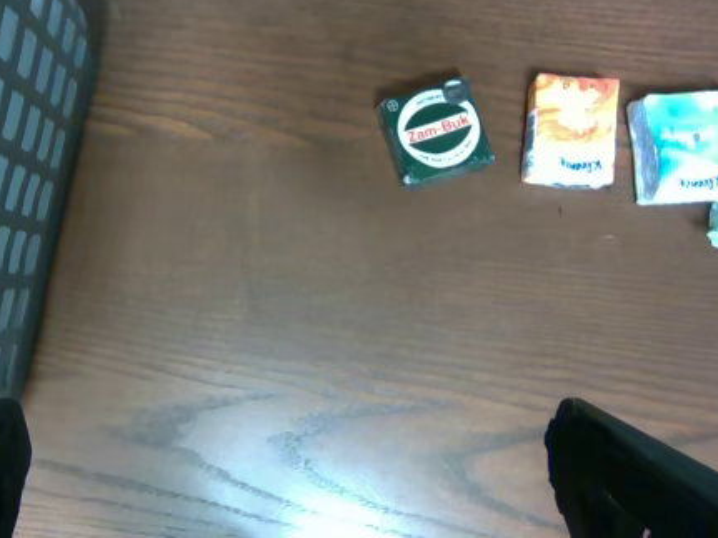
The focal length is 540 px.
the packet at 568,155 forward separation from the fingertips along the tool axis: 28 cm
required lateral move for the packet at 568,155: right
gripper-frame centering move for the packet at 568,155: right: 19 cm, down: 4 cm
